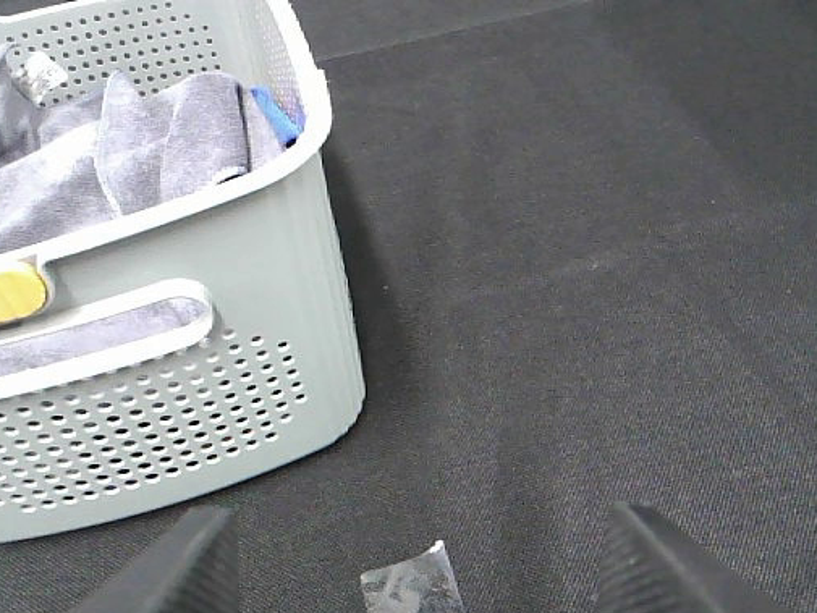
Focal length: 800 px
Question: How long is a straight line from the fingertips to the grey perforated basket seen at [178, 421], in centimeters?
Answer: 28.2 centimeters

